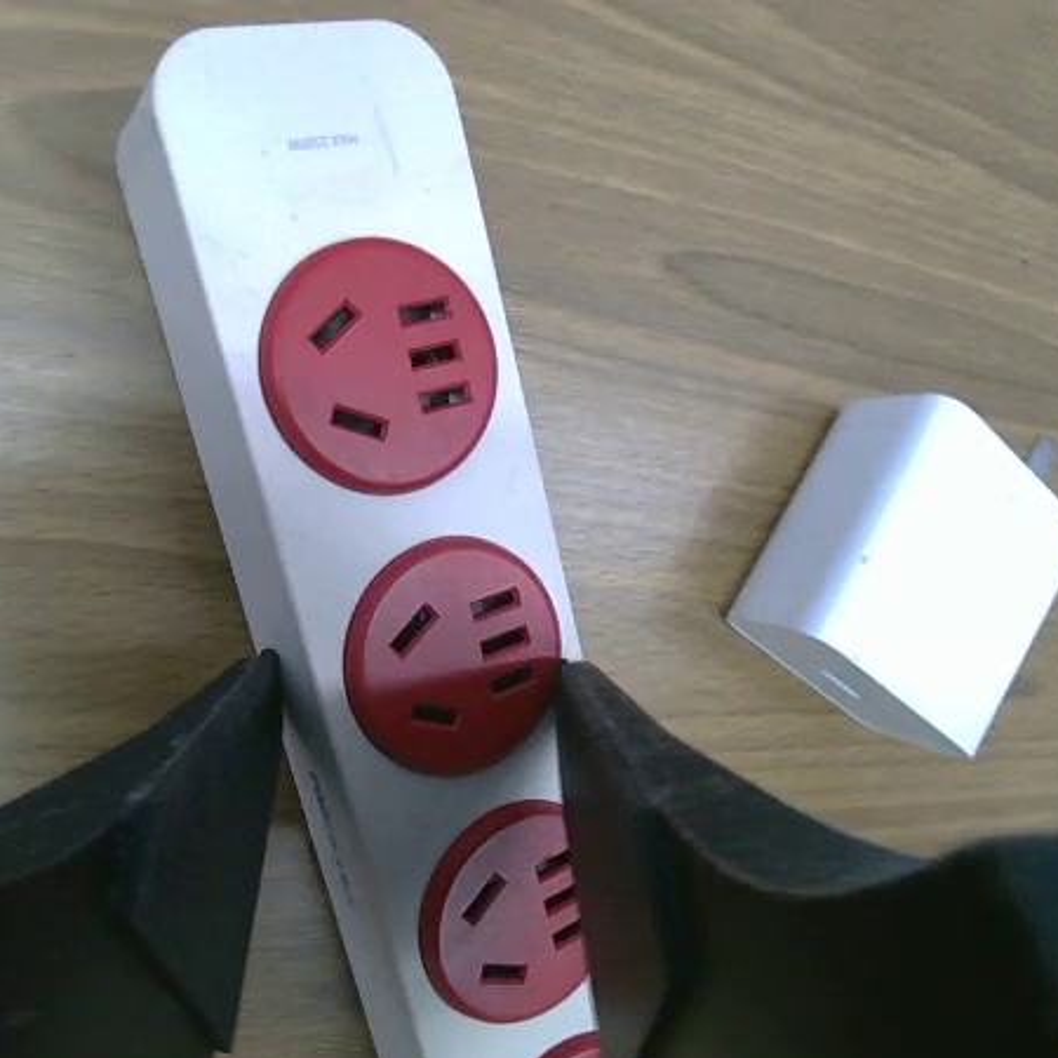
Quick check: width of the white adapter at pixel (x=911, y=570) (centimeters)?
5.7
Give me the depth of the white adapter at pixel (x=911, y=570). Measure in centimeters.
17.5
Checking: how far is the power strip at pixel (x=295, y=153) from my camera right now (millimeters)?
120
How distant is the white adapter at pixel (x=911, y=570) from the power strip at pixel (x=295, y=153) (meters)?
0.133
